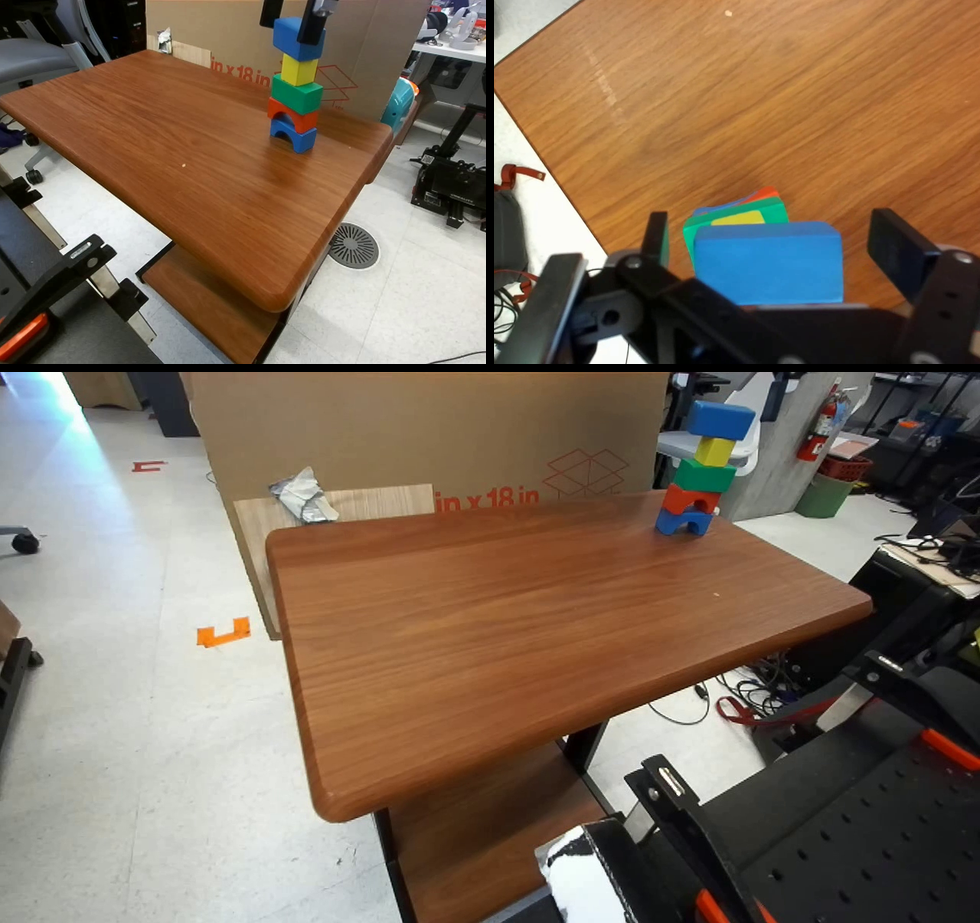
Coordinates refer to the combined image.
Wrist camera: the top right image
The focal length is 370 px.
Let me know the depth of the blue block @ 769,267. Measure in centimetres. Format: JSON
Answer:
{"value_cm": 14.4}
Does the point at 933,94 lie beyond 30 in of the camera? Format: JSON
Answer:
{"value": false}
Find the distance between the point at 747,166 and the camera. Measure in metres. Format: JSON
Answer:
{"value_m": 0.296}
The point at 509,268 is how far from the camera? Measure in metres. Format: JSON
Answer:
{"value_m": 0.942}
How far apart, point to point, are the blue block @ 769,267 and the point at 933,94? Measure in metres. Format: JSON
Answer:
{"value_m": 0.222}
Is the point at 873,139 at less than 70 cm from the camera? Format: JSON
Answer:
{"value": true}
